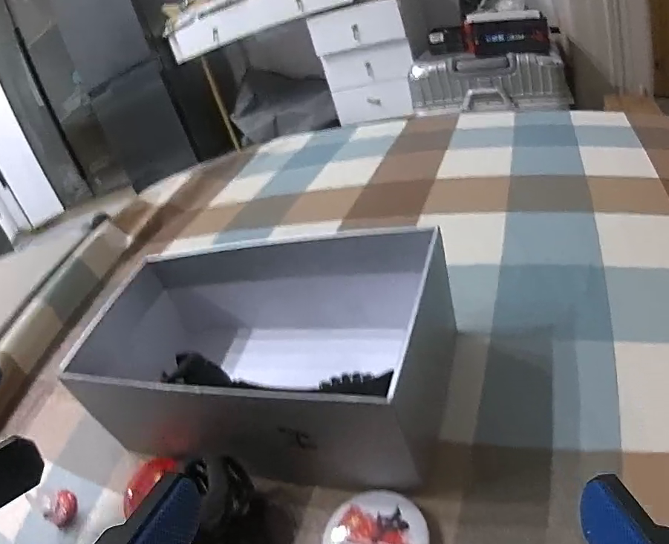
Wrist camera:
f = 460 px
Q1. Quick one: depth of point (353, 493), in mm?
A1. 175 millimetres

Q2. Estimate the camera's range to point (70, 75). [mm]
A2. 2020 millimetres

Q3. depth from camera for point (546, 38)
[mm]
A3. 1090 millimetres

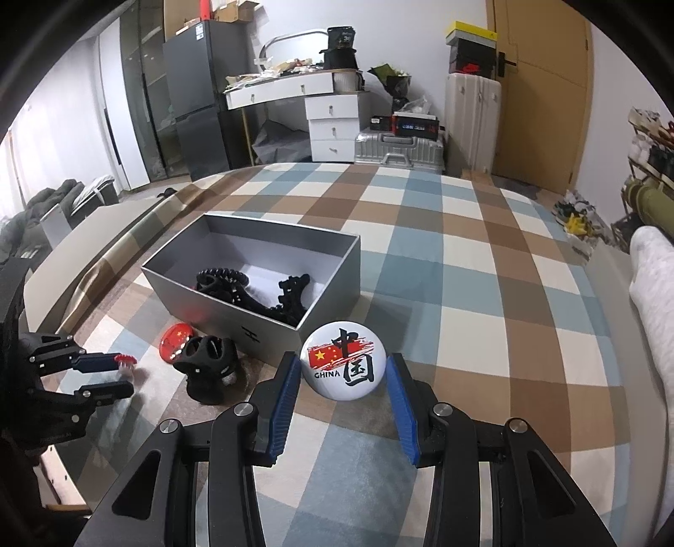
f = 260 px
Q4. Quick one: depth of point (403, 85), in mm?
A4. 1269 millimetres

Q5. Estimate the camera's range to point (416, 149). [mm]
A5. 1146 millimetres

Q6. depth from camera for point (527, 113)
[mm]
A6. 1205 millimetres

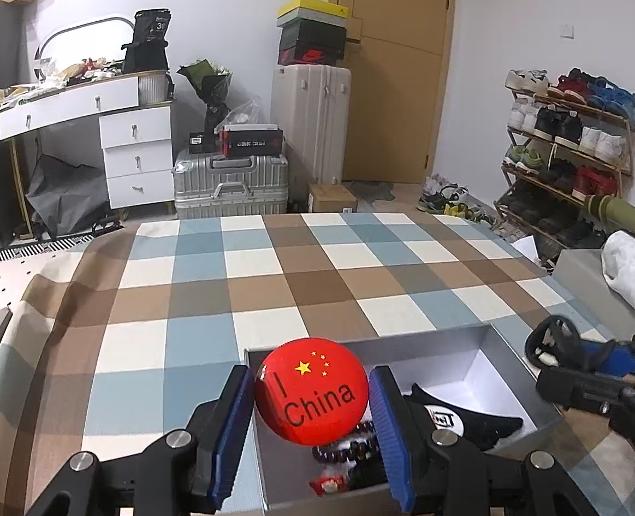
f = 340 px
Q7. Quick one: depth of point (154, 299), in mm?
A7. 319 millimetres

Q8. Estimate the camera's range to point (107, 69). [mm]
A8. 1162 millimetres

Q9. depth from camera for point (353, 486)
[mm]
A9. 150 millimetres

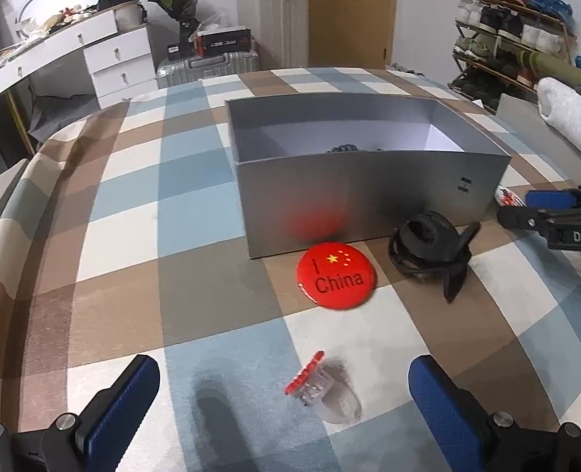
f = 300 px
Q10. Quick one: depth of point (139, 73), in mm?
A10. 1231 millimetres

Q11. Estimate the camera's range to point (389, 77). [mm]
A11. 506 millimetres

Q12. depth from camera for point (414, 79)
[mm]
A12. 523 millimetres

